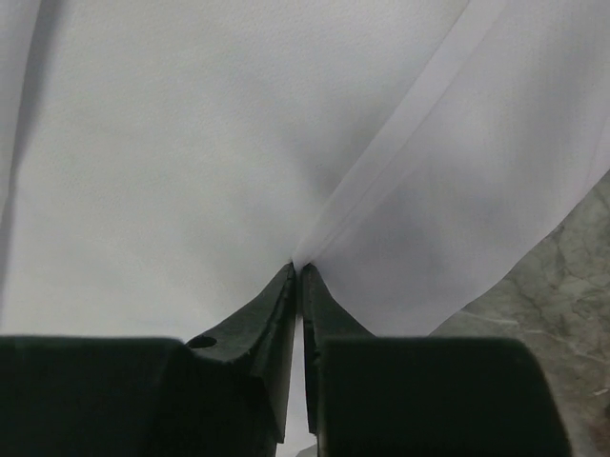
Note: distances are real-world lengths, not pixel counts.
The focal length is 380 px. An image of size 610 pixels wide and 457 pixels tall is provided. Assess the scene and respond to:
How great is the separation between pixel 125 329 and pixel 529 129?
0.581ft

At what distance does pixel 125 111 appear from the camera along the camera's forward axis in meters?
0.118

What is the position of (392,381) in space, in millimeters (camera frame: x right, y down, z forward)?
(7, 13, 32)

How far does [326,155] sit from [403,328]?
0.088m

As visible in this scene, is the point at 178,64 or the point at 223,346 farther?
the point at 178,64

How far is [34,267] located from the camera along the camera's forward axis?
149 mm

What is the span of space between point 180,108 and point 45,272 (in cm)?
9.3

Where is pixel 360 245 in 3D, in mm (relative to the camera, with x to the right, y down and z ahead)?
(18, 7, 142)

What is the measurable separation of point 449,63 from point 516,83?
0.022 meters

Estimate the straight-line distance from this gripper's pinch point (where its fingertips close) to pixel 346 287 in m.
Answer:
0.020

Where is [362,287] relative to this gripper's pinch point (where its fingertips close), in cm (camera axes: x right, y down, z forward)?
(2.5, 0.6, 0.1)

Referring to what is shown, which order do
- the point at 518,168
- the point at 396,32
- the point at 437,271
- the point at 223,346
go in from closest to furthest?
the point at 223,346, the point at 396,32, the point at 518,168, the point at 437,271

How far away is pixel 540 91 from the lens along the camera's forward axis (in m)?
0.115

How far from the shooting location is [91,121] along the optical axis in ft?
0.390

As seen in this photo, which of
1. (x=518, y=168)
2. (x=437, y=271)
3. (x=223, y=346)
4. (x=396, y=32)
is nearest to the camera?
(x=223, y=346)

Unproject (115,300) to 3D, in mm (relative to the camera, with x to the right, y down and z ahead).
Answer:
(-82, 31, 156)

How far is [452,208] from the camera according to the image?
0.448ft

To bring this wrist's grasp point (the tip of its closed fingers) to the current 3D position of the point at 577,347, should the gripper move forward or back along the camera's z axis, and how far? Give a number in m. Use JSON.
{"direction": "forward", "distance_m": 0.034}

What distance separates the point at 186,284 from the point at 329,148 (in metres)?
0.079

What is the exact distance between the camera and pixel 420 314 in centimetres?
16.4

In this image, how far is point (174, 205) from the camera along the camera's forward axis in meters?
0.134

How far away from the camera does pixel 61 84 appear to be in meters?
0.113

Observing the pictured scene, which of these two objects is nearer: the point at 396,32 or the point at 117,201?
the point at 396,32

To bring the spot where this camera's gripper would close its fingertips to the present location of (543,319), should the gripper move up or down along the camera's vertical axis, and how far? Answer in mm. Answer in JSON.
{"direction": "down", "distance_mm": 25}

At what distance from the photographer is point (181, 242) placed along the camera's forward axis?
141mm
